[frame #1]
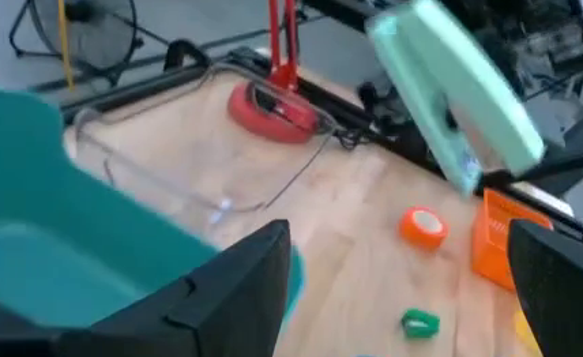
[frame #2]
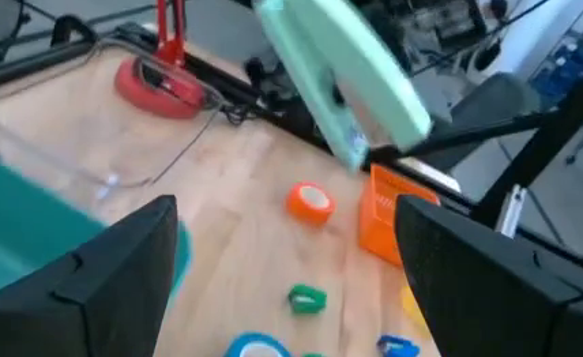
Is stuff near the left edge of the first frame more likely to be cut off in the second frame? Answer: yes
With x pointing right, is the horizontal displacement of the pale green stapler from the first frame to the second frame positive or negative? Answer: negative
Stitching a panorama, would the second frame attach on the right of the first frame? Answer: yes
